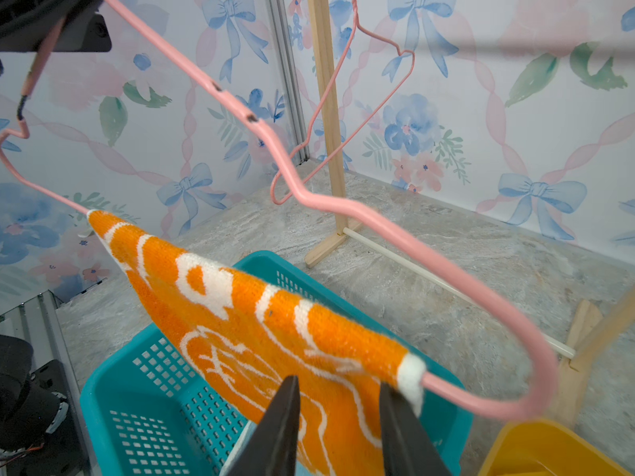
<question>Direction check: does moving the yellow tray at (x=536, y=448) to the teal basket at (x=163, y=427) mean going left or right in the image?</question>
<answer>Left</answer>
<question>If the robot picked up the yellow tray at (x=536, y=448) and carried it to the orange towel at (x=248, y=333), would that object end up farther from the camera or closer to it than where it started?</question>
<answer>Closer</answer>
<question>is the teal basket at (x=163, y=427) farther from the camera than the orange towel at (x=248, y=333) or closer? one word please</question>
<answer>Farther</answer>
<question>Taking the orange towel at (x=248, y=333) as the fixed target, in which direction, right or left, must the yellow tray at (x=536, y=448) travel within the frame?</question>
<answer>Left</answer>
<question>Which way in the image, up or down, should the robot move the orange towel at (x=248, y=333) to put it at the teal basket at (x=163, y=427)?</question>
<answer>Down</answer>
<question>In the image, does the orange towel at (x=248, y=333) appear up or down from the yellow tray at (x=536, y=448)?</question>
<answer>Up</answer>
